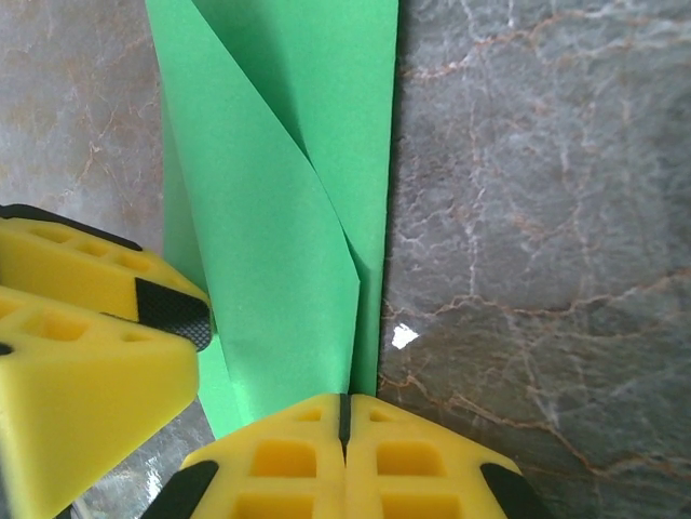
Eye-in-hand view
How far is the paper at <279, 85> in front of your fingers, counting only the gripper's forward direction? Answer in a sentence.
Moving straight along its axis, the tool tip reaches the level of the paper at <279, 85> after 29 millimetres.

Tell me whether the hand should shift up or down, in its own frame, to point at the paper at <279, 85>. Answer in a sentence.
In the end effector's frame, the vertical direction toward the paper at <279, 85> is up.

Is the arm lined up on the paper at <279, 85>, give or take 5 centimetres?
no

